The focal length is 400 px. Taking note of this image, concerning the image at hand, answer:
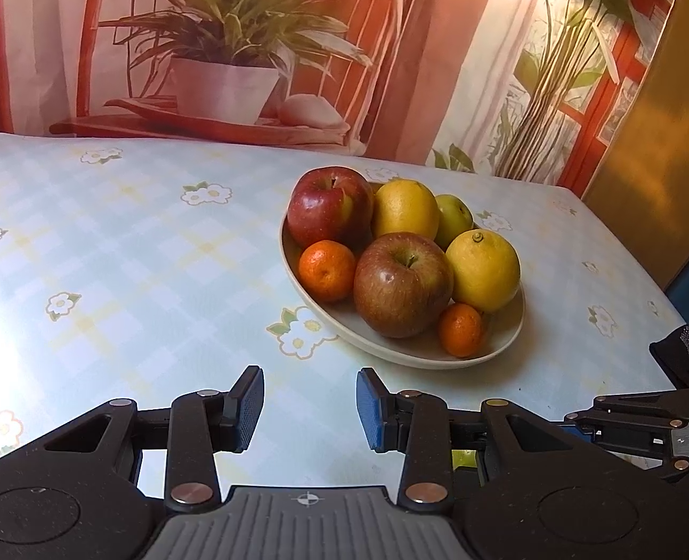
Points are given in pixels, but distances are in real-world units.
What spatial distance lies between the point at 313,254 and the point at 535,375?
7.56 inches

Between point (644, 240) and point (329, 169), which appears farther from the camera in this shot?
point (644, 240)

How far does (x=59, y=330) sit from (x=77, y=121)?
0.407m

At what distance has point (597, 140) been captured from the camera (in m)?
0.636

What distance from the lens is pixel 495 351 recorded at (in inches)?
10.10

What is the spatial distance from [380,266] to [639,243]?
2.603ft

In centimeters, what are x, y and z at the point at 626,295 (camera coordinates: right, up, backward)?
(35.6, -1.9, -40.8)

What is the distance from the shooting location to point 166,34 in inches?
15.39

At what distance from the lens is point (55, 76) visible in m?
0.379

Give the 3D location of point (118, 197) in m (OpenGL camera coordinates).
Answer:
(-0.193, 0.072, -0.299)

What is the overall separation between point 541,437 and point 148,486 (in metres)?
0.168

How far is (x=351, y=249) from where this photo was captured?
0.284 m

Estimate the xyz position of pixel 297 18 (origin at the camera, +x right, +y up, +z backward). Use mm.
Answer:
(-51, 321, -412)

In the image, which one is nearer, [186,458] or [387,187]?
[186,458]

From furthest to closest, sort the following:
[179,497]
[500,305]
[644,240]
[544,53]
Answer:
[644,240] > [544,53] > [500,305] > [179,497]

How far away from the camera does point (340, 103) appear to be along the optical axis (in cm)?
51.3

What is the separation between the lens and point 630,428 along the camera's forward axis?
15.5cm

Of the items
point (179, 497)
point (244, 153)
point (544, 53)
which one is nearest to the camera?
point (179, 497)

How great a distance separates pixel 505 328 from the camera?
27.8cm

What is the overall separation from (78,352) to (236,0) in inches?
16.81

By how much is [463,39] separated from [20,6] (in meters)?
0.608

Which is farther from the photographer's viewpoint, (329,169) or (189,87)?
(189,87)

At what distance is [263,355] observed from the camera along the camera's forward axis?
0.761 ft
